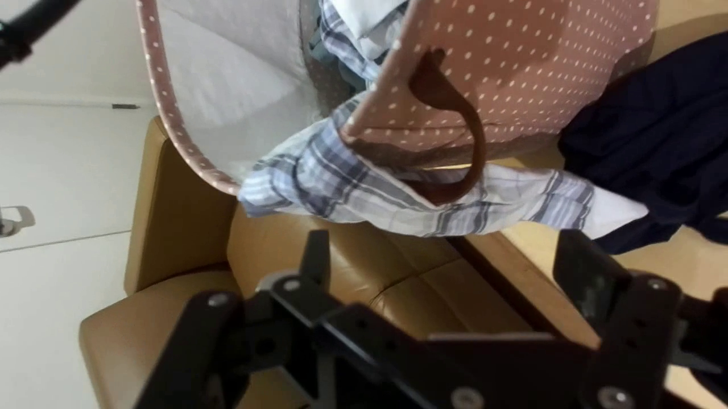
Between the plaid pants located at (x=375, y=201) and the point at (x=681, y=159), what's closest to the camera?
The plaid pants located at (x=375, y=201).

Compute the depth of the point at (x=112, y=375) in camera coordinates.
115.6 centimeters.

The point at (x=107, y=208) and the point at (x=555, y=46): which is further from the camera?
The point at (x=107, y=208).

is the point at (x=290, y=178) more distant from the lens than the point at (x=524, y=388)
Yep.

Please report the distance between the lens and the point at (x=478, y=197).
35.3 centimeters.

